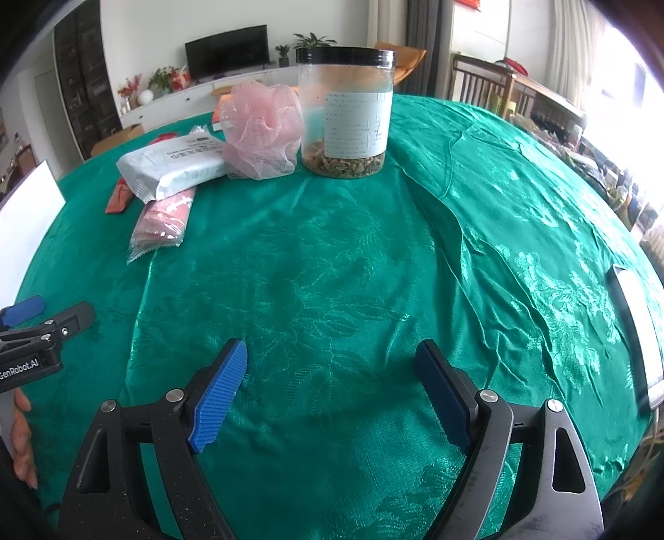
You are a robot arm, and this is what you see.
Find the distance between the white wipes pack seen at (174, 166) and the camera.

0.176 m

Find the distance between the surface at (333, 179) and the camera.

0.223 m

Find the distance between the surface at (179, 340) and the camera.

0.124 m

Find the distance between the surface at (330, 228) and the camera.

0.180 m

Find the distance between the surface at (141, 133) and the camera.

1.957 m

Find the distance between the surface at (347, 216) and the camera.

0.188 m

